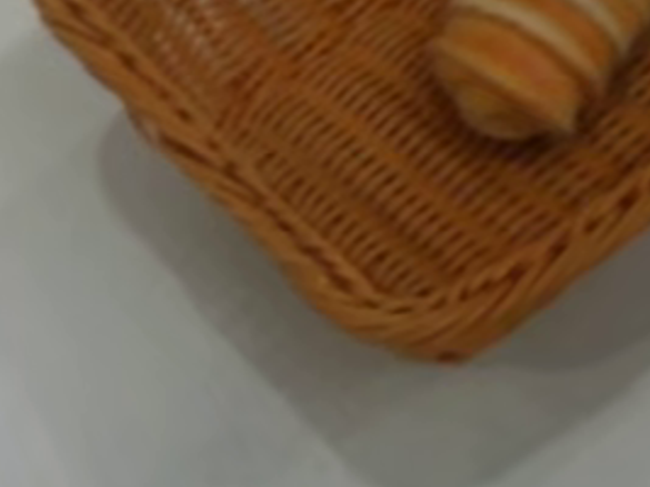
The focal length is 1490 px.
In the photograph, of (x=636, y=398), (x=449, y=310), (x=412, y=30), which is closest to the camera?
(x=449, y=310)

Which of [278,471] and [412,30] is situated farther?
[412,30]

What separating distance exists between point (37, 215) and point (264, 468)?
0.442 ft

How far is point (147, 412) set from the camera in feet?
1.61

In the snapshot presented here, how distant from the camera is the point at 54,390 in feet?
1.65

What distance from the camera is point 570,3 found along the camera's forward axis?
0.48 meters

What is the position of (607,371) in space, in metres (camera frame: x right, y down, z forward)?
(0.090, 0.041, 0.470)

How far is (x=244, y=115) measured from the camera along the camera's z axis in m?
0.53

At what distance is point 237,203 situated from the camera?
40.4 centimetres

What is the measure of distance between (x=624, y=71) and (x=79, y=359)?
0.687ft

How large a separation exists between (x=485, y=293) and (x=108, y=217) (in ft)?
0.64

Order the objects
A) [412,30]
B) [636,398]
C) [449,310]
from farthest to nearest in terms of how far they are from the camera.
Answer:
[412,30] → [636,398] → [449,310]

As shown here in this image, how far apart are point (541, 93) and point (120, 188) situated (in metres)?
0.16

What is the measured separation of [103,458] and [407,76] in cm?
16.8

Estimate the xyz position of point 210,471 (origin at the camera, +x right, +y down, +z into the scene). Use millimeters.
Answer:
(-37, 73, 475)

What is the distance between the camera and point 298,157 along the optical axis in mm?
514

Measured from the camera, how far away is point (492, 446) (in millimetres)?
463

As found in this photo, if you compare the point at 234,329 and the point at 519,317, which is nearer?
the point at 519,317

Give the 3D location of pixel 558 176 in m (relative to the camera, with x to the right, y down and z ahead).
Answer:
(0.077, -0.022, 0.493)

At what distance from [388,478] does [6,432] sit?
0.13 meters

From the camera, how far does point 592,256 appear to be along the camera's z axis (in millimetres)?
394

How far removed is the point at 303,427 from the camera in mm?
478

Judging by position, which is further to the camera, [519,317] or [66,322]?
[66,322]
